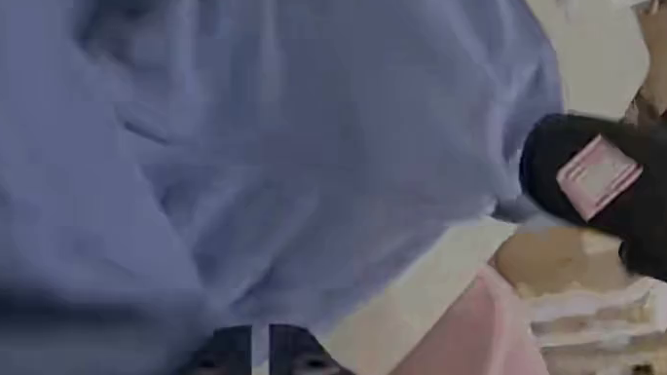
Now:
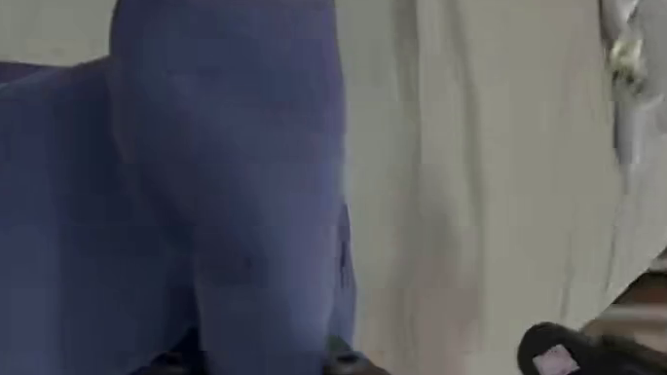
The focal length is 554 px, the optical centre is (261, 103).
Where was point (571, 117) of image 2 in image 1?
out of view
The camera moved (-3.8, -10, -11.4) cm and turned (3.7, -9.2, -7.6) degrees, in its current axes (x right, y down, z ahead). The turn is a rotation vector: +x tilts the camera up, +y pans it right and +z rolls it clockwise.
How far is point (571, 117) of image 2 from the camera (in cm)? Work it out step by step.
Match in image 1: out of view, so can't triangulate
Depth ≈ 46.9 cm
